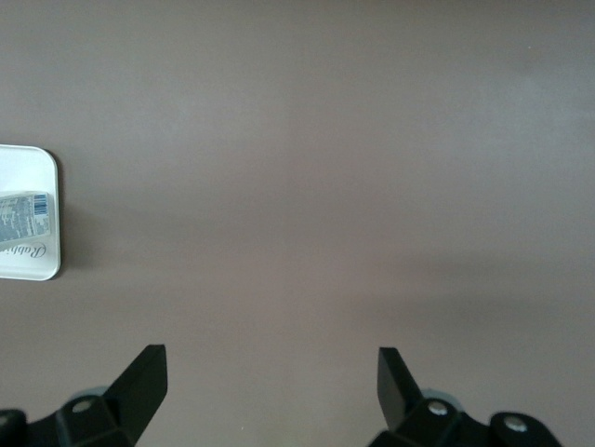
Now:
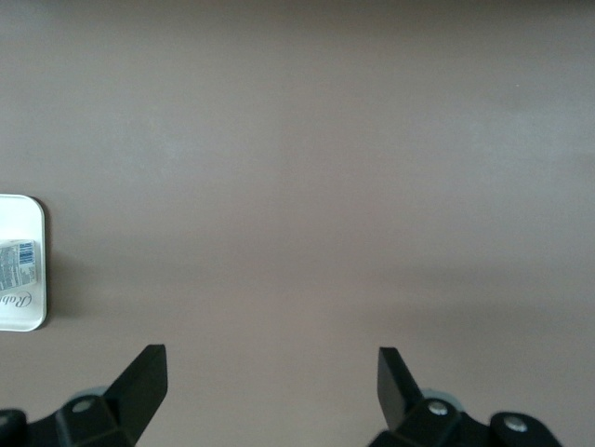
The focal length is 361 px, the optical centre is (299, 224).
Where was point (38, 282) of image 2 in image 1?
[52, 233]
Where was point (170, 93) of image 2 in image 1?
[182, 47]
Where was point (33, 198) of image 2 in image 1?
[47, 151]
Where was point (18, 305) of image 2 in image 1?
[33, 256]
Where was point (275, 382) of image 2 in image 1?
[280, 334]
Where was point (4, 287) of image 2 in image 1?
[20, 235]
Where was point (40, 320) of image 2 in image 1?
[54, 271]
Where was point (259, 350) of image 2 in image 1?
[266, 304]
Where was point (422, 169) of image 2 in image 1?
[430, 130]
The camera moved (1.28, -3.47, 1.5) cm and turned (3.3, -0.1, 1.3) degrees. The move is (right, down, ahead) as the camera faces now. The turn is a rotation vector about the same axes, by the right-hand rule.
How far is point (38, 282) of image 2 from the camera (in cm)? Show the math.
In image 1: (52, 233)
Lens distortion: small
With the camera's turn undone = (52, 233) rotated by (-3.3, 0.1, -1.3) degrees = (53, 259)
Parallax in y = 259 − 282 = -23 px
Pixels from centre = 259 − 224 = 35 px
Depth = (focal length × move down − pixels from centre × move ahead) ÷ parallax = (361 × (-3.47) − 35 × 1.5) ÷ (-23) = (-1252.67 − 52.5) ÷ (-23) = -1305.17 ÷ (-23) = 56.7 cm
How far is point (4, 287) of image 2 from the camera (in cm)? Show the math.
In image 1: (20, 235)
Lens distortion: small
With the camera's turn undone = (20, 235) rotated by (-3.3, 0.1, -1.3) degrees = (20, 262)
Parallax in y = 262 − 287 = -25 px
Pixels from centre = 262 − 224 = 38 px
Depth = (focal length × move down − pixels from centre × move ahead) ÷ parallax = (361 × (-3.47) − 38 × 1.5) ÷ (-25) = (-1252.67 − 57) ÷ (-25) = -1309.67 ÷ (-25) = 52.4 cm
